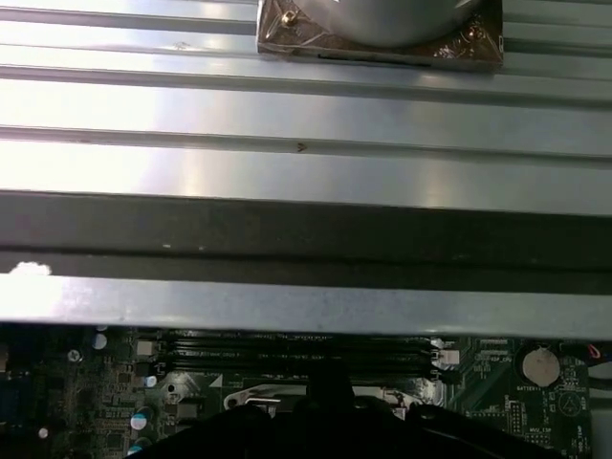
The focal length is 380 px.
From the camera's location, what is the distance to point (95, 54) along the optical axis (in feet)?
0.79

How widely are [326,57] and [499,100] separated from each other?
0.12 meters

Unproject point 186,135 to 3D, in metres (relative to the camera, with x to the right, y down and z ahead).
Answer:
(-0.073, -0.062, 0.237)

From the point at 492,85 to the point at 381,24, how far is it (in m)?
0.09

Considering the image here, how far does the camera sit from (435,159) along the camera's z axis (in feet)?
0.80

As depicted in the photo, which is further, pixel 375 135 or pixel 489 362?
pixel 375 135

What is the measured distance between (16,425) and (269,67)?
0.790 ft

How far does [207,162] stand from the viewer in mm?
235

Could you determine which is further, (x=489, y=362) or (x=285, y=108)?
(x=285, y=108)

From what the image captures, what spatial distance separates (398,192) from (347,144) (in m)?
0.04

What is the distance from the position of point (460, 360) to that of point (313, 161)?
141 mm

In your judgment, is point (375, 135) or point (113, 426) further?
point (375, 135)

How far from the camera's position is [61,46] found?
9.43 inches

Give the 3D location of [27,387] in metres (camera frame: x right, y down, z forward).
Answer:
(-0.138, 0.077, 0.188)

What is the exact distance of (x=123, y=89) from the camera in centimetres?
23.8

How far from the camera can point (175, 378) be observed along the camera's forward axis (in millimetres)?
193

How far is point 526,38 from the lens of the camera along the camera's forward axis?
0.26 metres

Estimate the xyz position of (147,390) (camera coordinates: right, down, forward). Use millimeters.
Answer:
(-80, 80, 192)

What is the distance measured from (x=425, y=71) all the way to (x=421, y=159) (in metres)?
0.06

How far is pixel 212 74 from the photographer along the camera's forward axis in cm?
24.2

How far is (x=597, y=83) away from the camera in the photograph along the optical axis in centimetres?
25.7
